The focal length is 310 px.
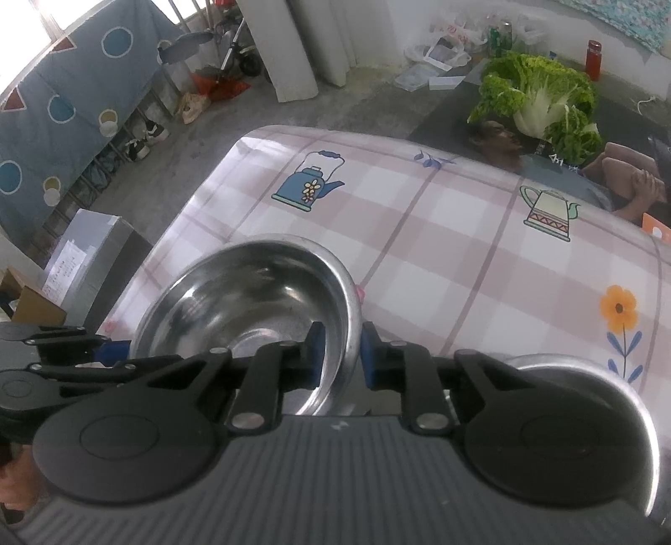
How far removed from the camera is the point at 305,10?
1.00 metres

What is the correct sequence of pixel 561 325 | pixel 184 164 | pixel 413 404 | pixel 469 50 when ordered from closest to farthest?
pixel 413 404 → pixel 561 325 → pixel 469 50 → pixel 184 164

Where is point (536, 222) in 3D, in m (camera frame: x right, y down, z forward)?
(0.151, -0.026, 0.208)

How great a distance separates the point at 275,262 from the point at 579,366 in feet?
0.59

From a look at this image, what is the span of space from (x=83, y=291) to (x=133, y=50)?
1832 mm

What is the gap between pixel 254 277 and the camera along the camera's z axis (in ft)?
0.61

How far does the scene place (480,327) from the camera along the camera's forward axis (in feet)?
0.60

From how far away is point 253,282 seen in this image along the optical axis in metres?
0.19

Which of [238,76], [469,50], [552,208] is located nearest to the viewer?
[552,208]

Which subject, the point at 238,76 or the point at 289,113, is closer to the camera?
the point at 289,113

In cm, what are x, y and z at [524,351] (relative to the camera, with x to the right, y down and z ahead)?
(11.5, 5.9, 16.6)

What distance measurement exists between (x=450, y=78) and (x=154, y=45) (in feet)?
6.07

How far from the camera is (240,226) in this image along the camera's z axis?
11.60 inches

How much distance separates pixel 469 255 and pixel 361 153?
159mm

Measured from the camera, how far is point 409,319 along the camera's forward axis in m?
0.20

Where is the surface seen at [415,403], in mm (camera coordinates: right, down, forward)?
(16, 32, 62)

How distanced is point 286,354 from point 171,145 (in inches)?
76.98

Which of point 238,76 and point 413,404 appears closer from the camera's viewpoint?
point 413,404

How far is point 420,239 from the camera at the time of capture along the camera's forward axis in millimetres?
230

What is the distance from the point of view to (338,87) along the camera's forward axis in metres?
1.32

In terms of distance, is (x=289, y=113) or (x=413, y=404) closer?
(x=413, y=404)

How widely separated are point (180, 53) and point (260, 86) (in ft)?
1.76

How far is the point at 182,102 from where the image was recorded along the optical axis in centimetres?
169.9
